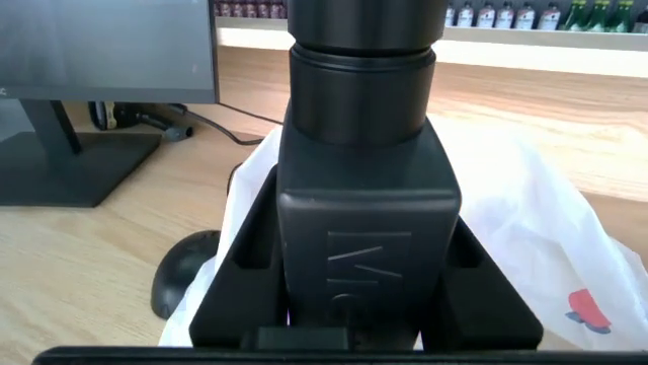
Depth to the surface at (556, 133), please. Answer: Maybe 0.385 meters.
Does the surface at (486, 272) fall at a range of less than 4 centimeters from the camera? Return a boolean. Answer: false
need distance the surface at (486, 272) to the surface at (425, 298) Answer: My estimate is 0.016 meters.
